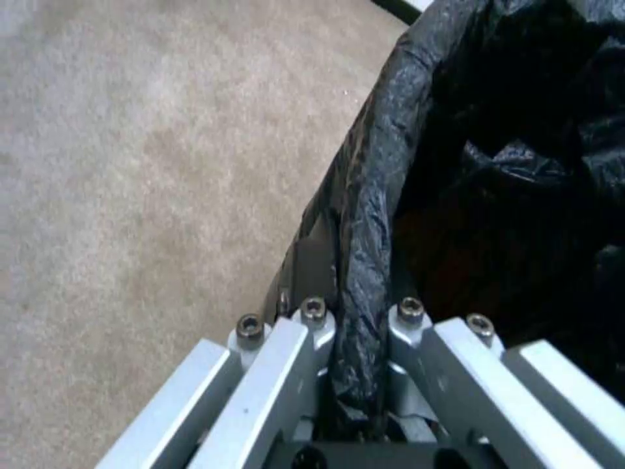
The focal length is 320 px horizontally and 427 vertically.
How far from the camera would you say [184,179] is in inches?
19.31

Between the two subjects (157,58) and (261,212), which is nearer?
(261,212)

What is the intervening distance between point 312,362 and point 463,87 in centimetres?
12.4

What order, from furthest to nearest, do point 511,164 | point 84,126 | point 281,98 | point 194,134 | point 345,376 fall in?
1. point 281,98
2. point 194,134
3. point 84,126
4. point 511,164
5. point 345,376

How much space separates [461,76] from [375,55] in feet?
2.83

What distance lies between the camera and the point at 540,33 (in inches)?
5.69

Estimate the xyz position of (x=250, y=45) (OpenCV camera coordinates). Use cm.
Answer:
(-13.7, -31.5, 70.9)

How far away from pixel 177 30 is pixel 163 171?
0.933 feet

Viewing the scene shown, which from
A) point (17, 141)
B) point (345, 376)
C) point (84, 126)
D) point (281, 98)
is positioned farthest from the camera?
point (281, 98)

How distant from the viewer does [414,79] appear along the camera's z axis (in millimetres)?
118

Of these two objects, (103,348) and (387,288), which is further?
(103,348)

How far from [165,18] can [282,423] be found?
727 mm

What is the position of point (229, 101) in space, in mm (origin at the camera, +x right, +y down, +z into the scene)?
(-157, -189, 605)

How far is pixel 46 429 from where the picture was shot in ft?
1.00

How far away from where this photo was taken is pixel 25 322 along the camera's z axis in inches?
13.14

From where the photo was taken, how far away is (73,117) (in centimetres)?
46.1

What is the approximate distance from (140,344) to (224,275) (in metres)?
0.12

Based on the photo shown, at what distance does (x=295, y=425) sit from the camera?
0.08 m

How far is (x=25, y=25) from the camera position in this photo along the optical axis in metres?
0.49

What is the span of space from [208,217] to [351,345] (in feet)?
1.39

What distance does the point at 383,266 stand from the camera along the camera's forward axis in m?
0.10

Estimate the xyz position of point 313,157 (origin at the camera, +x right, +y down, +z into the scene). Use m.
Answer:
(0.003, -0.112, 0.630)

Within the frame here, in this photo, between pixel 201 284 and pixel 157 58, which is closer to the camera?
pixel 201 284
